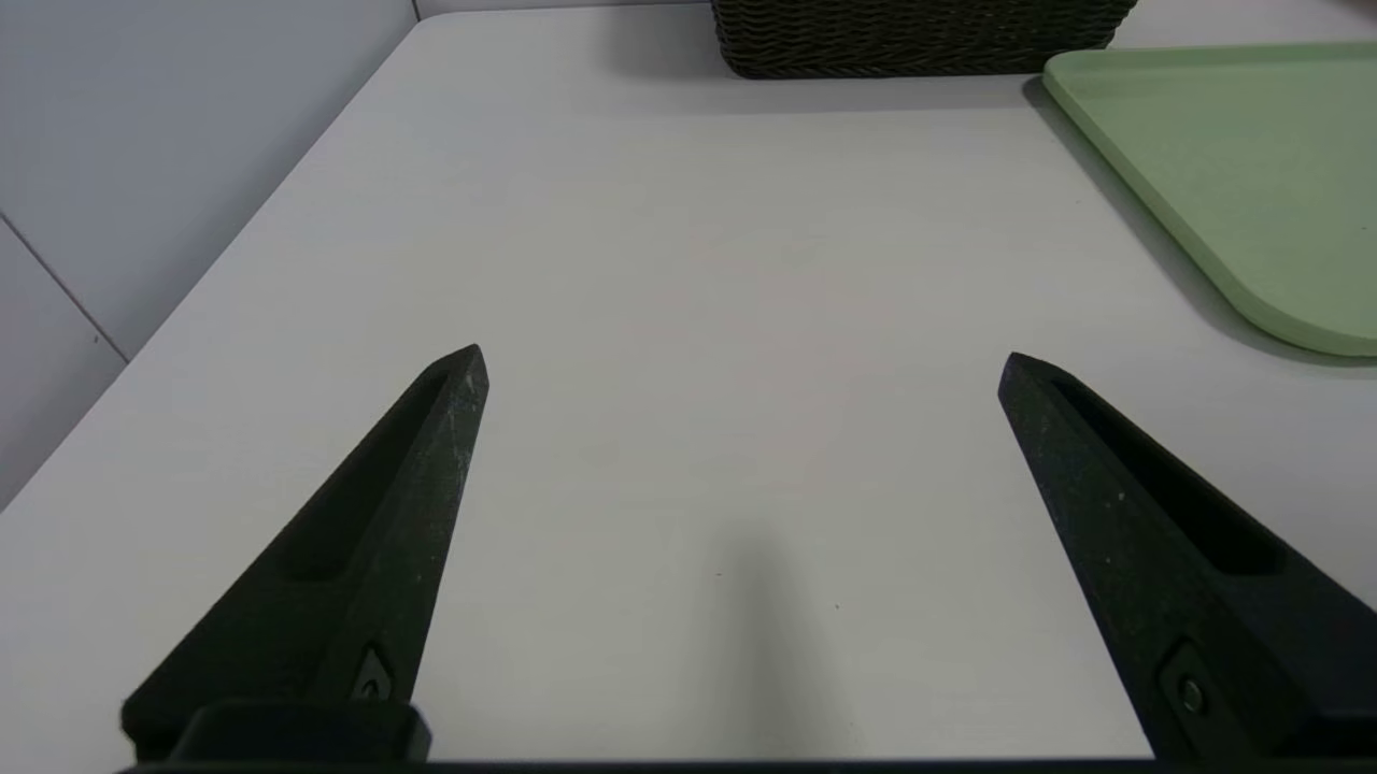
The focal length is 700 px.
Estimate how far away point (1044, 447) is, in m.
0.107
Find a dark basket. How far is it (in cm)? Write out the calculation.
Location: (791, 39)
Edges: (719, 39), (1110, 39)
Size in pixels = 1110 - 719 = 391 px
Real size: about 23.5 cm
Distance = focal length * real size / size in pixels = 700 * 23.5 / 391 = 42.1 cm
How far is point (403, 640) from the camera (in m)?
0.084
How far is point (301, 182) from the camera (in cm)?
36.7
